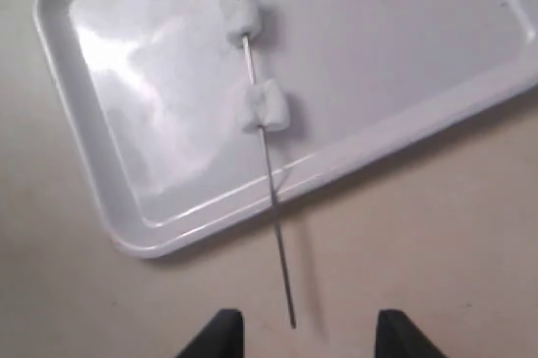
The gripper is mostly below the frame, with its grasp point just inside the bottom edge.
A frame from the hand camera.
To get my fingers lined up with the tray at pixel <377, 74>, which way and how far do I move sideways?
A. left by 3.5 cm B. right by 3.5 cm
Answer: B
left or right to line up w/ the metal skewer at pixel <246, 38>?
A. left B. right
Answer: A
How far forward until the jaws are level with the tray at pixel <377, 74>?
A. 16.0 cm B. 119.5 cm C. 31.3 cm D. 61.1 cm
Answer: A
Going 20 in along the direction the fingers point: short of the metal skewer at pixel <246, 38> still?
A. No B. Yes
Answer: A
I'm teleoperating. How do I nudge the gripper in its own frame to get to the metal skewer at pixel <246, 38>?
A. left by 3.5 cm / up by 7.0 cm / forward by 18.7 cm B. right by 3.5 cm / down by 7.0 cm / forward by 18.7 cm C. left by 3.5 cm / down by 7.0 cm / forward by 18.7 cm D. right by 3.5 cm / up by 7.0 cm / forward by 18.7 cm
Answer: A
